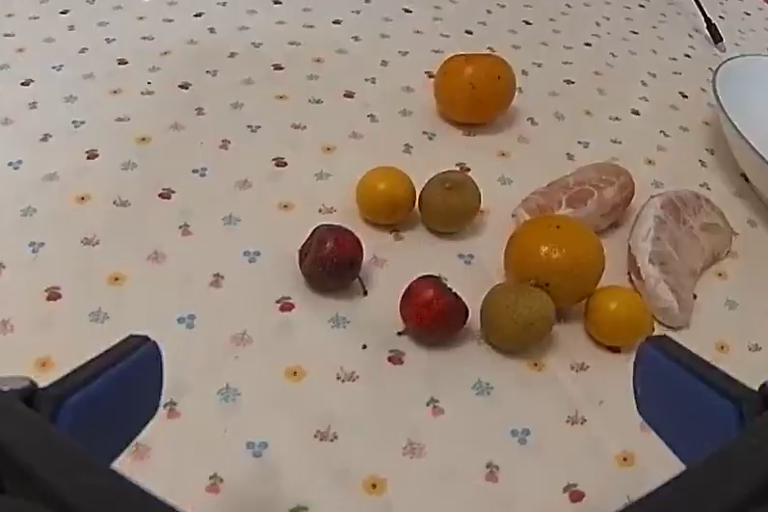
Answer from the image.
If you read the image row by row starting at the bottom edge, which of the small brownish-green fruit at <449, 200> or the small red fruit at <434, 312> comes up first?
The small red fruit
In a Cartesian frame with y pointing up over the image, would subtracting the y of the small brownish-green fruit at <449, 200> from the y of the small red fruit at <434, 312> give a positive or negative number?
Negative
